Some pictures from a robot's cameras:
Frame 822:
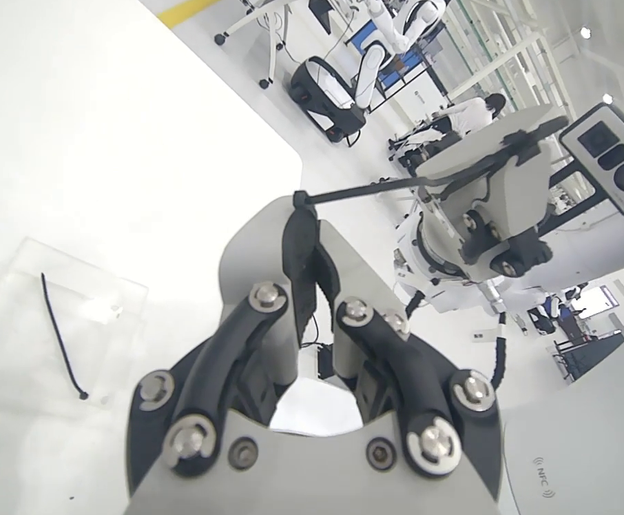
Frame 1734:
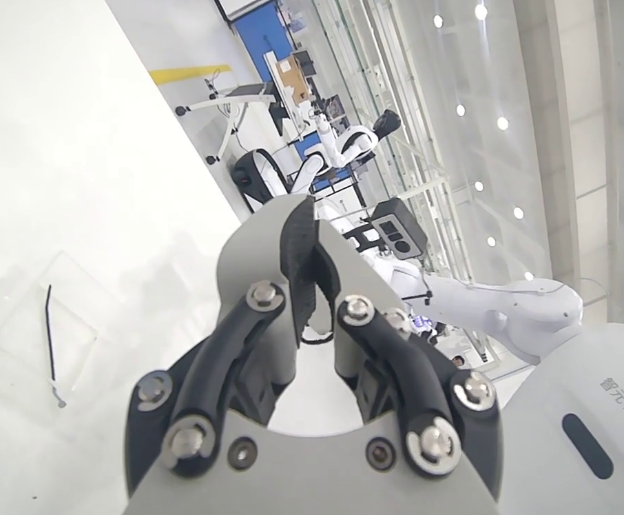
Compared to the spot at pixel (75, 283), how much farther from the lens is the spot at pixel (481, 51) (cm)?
395.0cm
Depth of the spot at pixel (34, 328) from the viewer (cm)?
26.1cm
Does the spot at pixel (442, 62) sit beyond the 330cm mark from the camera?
yes
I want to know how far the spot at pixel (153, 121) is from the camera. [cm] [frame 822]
41.5cm
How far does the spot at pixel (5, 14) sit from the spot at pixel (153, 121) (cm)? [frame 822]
18.2cm
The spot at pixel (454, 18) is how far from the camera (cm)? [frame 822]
476.1cm
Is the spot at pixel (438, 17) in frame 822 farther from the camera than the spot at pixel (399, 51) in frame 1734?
no
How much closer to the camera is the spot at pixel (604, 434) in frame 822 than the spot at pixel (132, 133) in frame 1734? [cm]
19.1cm
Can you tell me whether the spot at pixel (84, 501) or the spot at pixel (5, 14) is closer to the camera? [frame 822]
the spot at pixel (84, 501)
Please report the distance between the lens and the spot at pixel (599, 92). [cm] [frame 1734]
322.7cm
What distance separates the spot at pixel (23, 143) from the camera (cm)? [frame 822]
27.8cm
